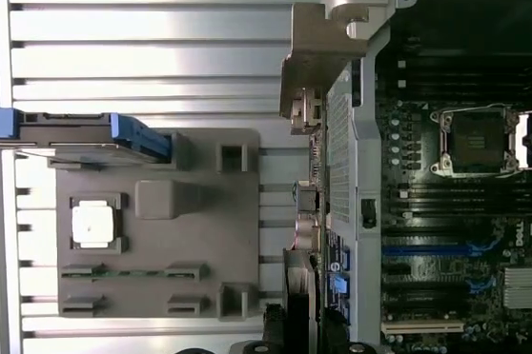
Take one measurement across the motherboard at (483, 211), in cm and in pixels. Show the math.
True size ~ 30.9 cm
Edge pixels: (483, 58), (483, 343)
Size in pixels = 343 - 58 = 285 px
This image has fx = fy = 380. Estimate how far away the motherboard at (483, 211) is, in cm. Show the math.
Depth = focal length * true size / size in pixels = 380 * 30.9 / 285 = 41.2 cm
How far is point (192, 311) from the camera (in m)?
0.394
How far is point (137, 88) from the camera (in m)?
0.412
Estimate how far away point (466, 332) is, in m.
0.403
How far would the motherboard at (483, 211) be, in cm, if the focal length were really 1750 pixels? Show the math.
Depth = focal length * true size / size in pixels = 1750 * 30.9 / 285 = 189.7 cm
